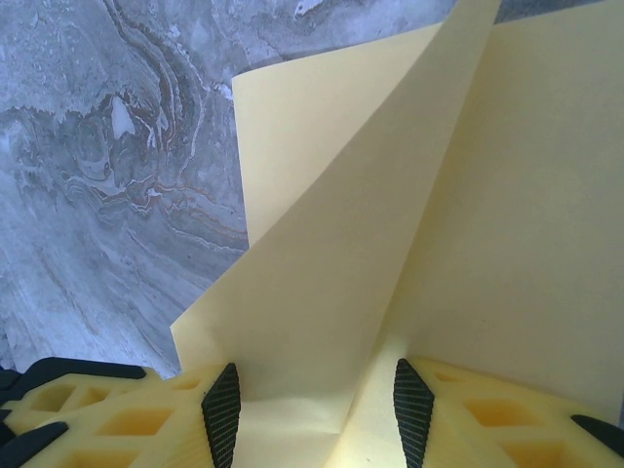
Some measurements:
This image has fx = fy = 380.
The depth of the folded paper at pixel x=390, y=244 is 87 mm.
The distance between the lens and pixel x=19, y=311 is 452 mm.
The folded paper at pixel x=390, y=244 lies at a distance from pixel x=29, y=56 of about 259 mm.
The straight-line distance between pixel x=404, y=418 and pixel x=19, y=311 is 524 mm.
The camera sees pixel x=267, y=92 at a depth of 104 mm.
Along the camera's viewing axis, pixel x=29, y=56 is 227 mm out.
